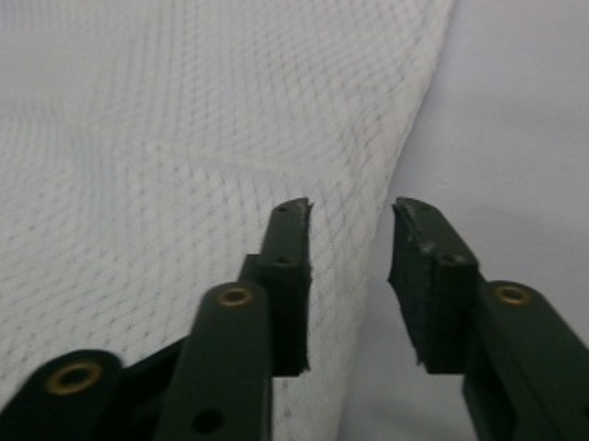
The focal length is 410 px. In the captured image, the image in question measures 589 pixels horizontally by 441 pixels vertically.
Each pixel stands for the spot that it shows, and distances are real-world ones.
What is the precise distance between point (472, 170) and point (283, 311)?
0.330 ft

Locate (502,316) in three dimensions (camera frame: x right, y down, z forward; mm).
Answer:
(34, 16, 63)

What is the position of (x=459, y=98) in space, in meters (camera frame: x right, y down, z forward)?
(0.067, -0.050, 0.159)

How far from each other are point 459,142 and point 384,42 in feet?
0.209

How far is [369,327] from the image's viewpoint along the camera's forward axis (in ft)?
0.387

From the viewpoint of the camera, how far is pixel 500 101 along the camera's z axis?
153 mm

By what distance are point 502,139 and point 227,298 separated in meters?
0.124

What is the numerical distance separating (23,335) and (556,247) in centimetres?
18.1

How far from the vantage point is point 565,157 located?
0.446 ft

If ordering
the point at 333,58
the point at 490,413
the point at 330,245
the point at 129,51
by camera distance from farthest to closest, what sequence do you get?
the point at 129,51 → the point at 333,58 → the point at 330,245 → the point at 490,413

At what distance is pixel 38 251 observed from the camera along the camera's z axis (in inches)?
6.95

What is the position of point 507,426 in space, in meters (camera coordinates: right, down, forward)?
(0.032, 0.031, 0.058)

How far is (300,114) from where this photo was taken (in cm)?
17.4

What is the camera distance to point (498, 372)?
6.2 centimetres

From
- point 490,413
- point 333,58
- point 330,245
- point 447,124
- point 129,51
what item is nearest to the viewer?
point 490,413

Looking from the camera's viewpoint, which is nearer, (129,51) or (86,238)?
(86,238)

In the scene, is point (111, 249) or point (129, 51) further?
point (129, 51)

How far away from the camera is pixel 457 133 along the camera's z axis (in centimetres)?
15.2

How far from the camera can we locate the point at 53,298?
16.2cm

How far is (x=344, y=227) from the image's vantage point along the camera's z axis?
0.431 feet

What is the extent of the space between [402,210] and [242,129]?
0.104 meters

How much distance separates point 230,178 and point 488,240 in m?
0.101
